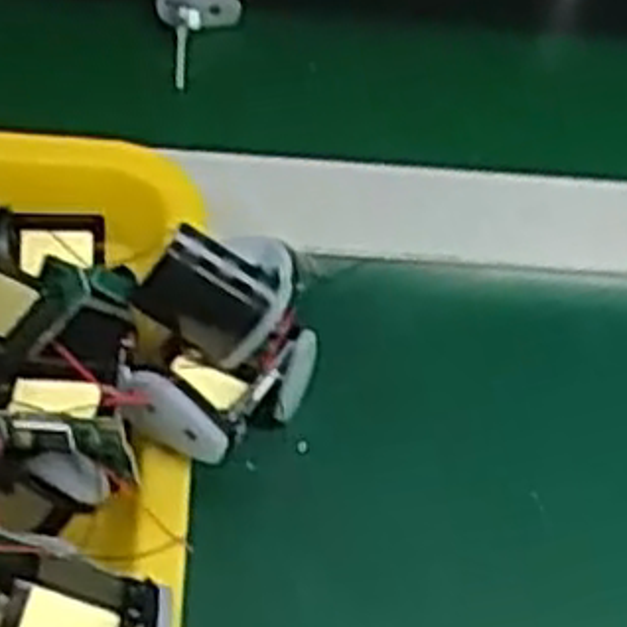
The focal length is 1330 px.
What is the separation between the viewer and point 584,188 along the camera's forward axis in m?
0.525

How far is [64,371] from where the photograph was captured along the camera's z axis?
378 mm

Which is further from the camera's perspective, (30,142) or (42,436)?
(30,142)

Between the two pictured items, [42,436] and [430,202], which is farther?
[430,202]

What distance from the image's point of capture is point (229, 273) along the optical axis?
40.1cm

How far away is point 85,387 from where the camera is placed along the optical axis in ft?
1.229

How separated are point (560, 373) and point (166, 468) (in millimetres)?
165

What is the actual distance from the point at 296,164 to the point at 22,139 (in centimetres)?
10.7

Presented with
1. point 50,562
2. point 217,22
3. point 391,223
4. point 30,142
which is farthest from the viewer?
point 217,22

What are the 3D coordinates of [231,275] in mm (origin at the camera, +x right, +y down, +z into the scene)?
(-25, -11, 401)

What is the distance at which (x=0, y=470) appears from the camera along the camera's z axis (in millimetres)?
358

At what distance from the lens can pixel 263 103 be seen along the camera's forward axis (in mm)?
627

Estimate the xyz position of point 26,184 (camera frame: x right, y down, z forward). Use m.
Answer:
(-0.104, -0.046, 0.487)

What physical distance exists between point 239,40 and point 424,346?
0.191 meters

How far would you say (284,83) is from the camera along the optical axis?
0.622 meters

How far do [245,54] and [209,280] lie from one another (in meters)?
0.223

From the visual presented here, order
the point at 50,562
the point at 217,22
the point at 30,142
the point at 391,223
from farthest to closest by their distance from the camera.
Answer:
the point at 217,22 → the point at 391,223 → the point at 30,142 → the point at 50,562

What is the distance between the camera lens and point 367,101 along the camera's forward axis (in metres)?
0.633

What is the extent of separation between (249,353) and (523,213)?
15.4 centimetres

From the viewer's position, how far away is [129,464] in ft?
1.175

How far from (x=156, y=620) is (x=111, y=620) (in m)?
0.016

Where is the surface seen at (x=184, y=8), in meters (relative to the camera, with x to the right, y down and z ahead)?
(-0.054, -0.126, 0.567)
